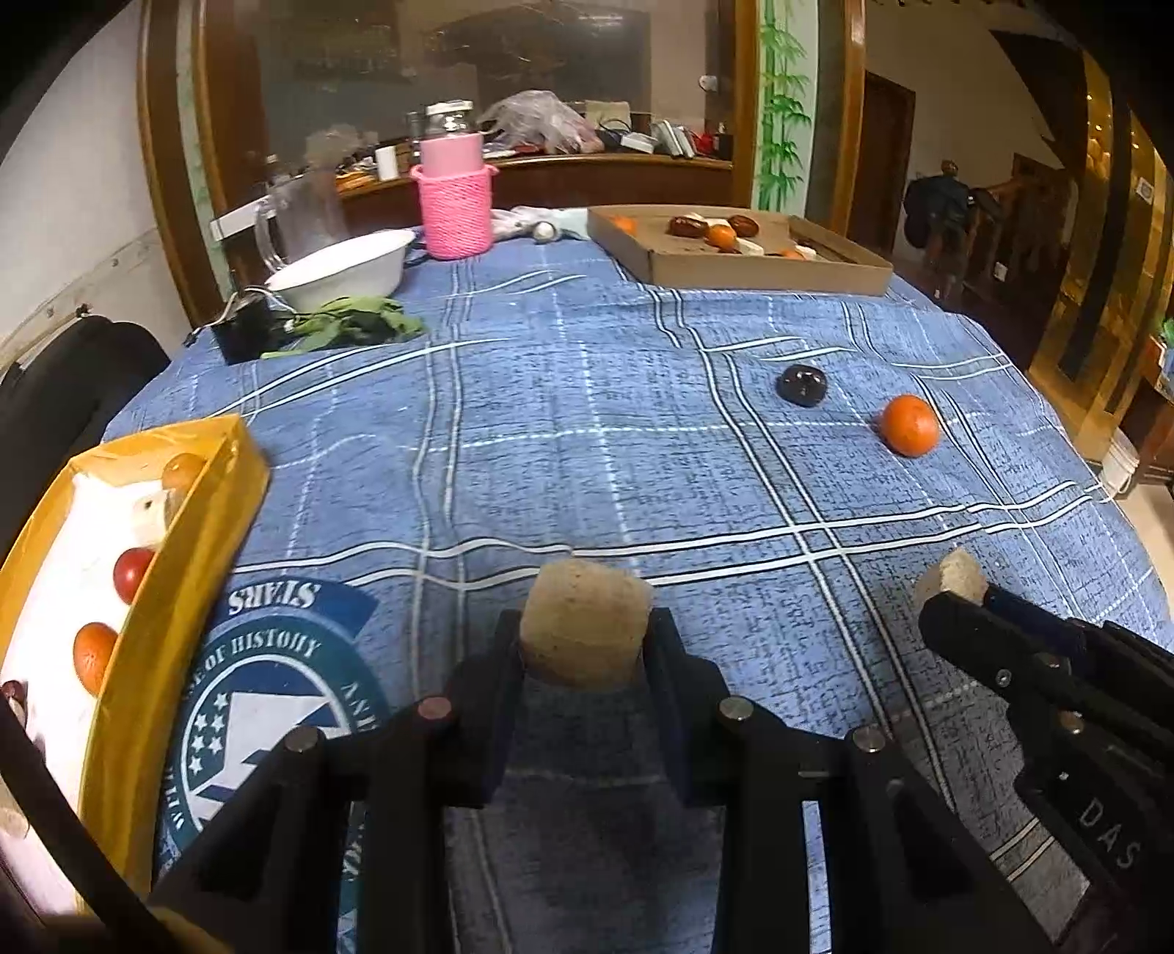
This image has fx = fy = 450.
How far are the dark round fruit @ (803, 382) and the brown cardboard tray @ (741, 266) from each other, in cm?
17.6 cm
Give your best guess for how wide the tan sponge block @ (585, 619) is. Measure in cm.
2.9 cm
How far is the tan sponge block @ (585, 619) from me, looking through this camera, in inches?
4.0 in
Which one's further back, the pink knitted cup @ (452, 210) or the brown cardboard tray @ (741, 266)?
The pink knitted cup
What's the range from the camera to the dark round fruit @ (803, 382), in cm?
22.2 cm
